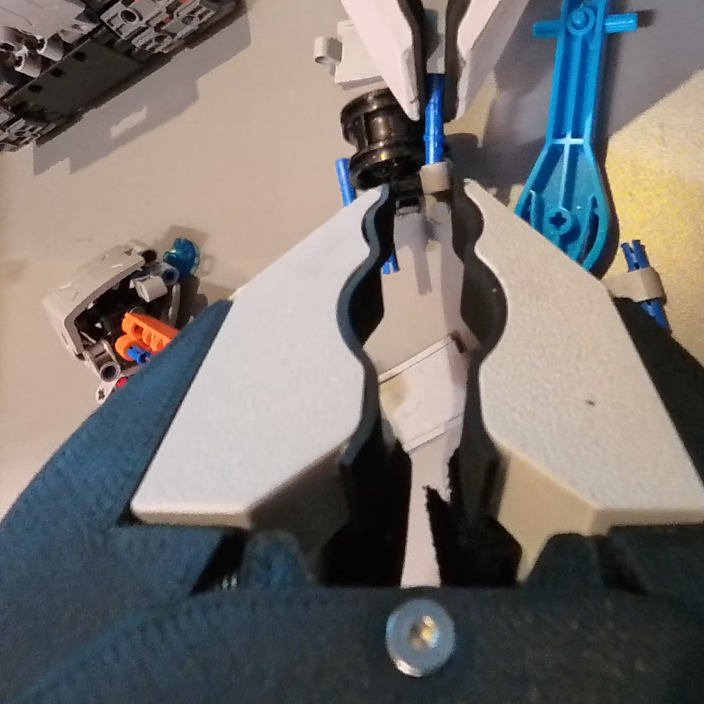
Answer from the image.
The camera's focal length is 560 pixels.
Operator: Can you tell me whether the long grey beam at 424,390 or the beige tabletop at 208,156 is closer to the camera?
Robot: The long grey beam.
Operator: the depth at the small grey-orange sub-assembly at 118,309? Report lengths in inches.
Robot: 8.8 in.
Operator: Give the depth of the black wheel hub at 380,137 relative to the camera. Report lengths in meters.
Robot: 0.141 m.
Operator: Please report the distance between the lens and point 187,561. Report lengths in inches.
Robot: 2.6 in.
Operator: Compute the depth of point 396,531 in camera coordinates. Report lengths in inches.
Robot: 7.1 in.
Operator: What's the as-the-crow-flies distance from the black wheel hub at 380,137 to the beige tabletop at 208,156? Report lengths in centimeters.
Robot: 11.7 cm.
